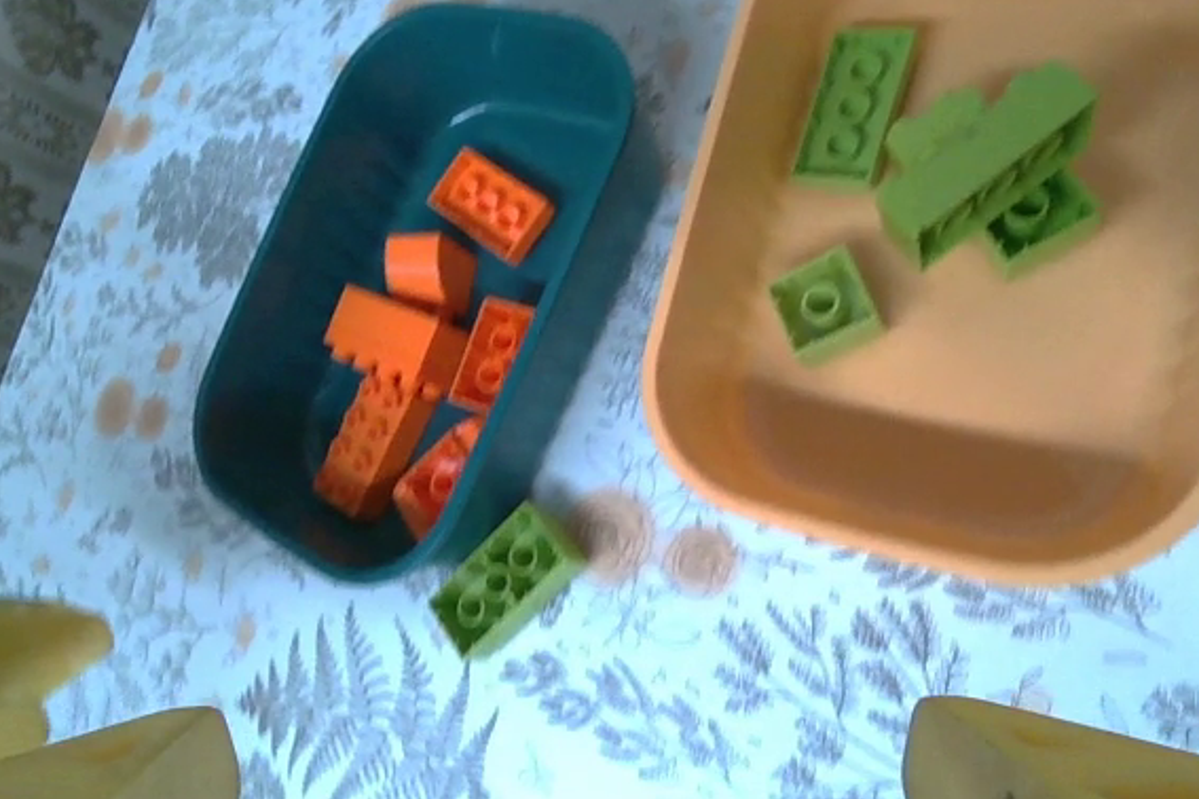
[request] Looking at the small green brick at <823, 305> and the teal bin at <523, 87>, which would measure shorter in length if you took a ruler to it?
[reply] The small green brick.
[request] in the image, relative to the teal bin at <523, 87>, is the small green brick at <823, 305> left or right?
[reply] Right.
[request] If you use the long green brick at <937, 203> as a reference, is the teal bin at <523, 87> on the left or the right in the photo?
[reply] Left.
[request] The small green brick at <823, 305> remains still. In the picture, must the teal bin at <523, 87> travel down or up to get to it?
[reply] Down.
